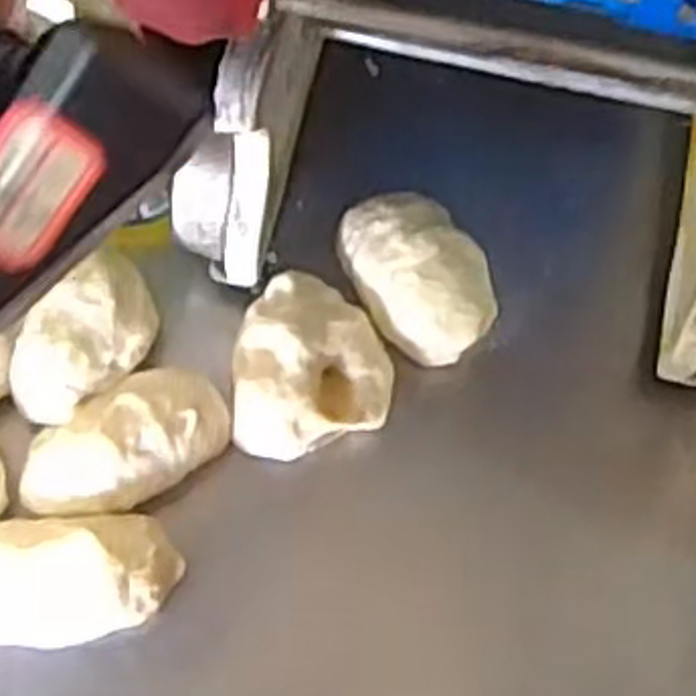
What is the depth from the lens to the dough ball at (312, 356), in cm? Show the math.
Opposite edges: (290, 272), (290, 463)
Real size across the line of sight ≈ 9.4 cm
Size in pixels = 463 − 272 = 191 px
Focal length ≈ 1210 px
Distance = focal length × real size ÷ size in pixels = 1210 × 9.4 ÷ 191 = 59.5 cm
